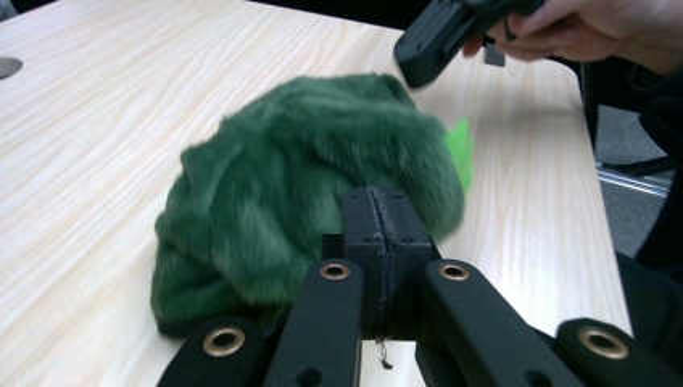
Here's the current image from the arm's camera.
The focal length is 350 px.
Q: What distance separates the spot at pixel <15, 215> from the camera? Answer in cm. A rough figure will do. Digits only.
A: 21
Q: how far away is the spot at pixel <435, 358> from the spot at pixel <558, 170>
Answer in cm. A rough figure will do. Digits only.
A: 25
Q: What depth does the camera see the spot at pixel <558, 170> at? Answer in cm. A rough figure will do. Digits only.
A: 26
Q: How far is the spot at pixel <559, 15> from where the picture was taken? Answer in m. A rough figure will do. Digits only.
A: 0.19
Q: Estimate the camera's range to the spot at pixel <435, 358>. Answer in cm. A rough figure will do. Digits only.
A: 7
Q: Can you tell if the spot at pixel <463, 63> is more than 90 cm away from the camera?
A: Nope
